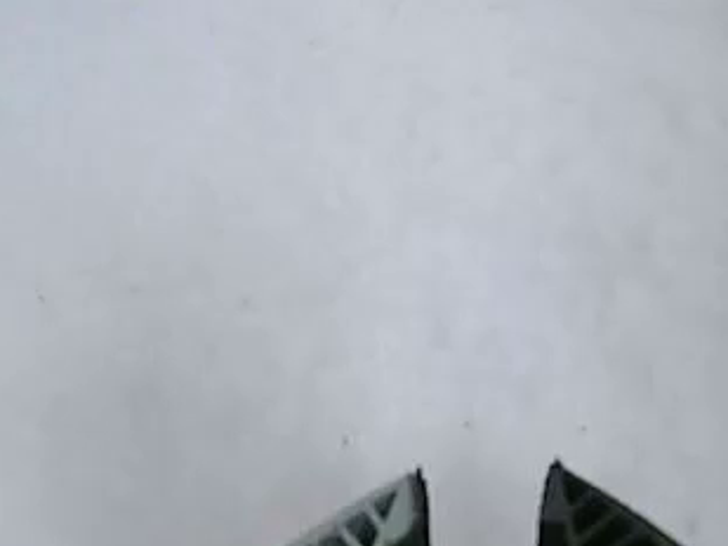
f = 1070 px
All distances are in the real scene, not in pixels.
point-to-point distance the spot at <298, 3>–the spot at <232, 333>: 75 millimetres
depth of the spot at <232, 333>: 221 millimetres
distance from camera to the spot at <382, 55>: 229 millimetres
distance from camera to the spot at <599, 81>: 212 millimetres
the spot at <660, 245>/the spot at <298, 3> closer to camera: the spot at <660, 245>
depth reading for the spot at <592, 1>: 217 millimetres
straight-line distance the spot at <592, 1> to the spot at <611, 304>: 65 millimetres
